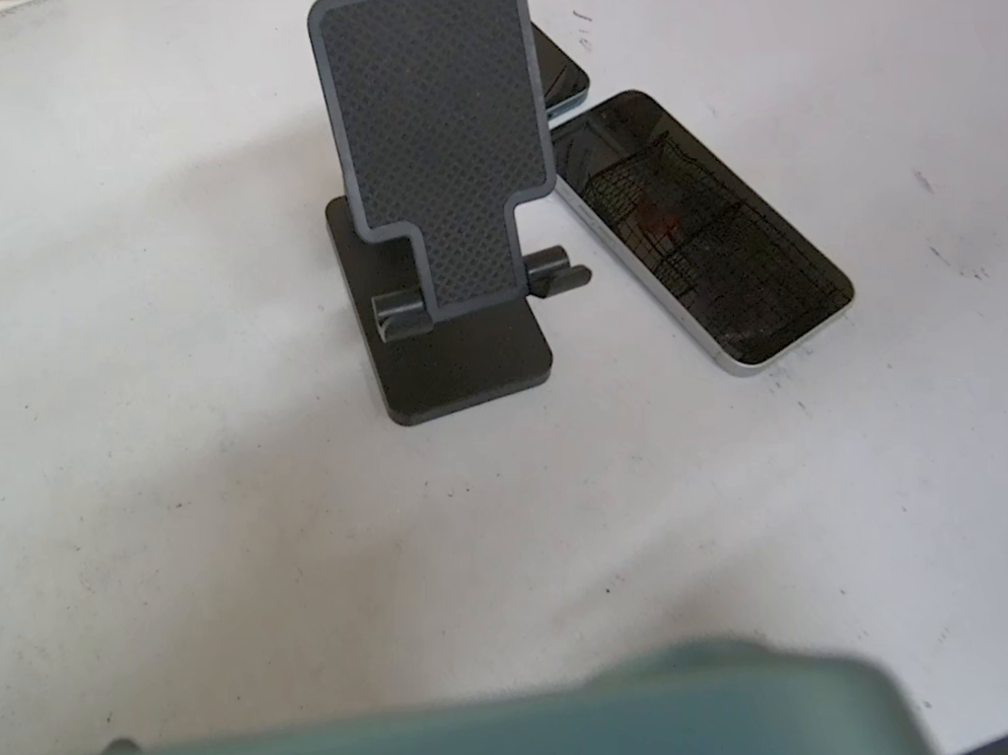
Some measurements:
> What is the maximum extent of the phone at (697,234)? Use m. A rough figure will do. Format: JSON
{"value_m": 0.14}
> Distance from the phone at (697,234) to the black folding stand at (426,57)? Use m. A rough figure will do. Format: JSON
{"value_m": 0.16}
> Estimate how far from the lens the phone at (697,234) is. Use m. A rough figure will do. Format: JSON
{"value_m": 0.30}
